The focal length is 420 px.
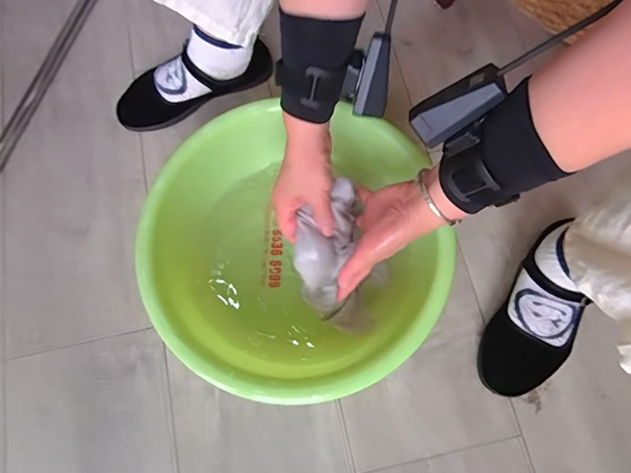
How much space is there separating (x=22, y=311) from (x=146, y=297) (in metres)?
0.23

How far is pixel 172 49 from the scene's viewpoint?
0.66 meters

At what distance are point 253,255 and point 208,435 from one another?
0.730 ft

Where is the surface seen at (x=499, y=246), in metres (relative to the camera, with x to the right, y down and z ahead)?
(0.242, 0.013, 0.559)

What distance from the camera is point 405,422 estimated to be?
0.50m

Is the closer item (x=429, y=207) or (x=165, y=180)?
(x=429, y=207)

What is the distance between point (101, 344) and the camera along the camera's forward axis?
1.755ft

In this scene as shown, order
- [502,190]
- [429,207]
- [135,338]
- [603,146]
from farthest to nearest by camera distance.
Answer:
[135,338]
[429,207]
[502,190]
[603,146]

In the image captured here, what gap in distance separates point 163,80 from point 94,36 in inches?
7.96

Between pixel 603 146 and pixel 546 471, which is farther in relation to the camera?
pixel 546 471

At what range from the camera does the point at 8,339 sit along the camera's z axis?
540 mm

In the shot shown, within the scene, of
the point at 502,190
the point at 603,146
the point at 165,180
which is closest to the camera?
the point at 603,146

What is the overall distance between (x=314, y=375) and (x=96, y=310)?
12.14 inches

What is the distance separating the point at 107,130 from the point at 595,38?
0.60m

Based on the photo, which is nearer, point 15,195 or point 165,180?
point 165,180

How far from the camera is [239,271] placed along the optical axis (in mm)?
547

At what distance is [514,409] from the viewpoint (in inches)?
19.93

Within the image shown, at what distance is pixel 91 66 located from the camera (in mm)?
653

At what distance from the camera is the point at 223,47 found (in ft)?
1.76

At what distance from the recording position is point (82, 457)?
1.619 ft

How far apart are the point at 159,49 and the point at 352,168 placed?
0.38 meters

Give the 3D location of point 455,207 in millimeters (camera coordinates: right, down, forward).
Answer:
(119, -24, 363)

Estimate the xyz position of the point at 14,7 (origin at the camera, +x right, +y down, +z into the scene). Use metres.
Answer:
(-0.478, -0.364, 0.674)
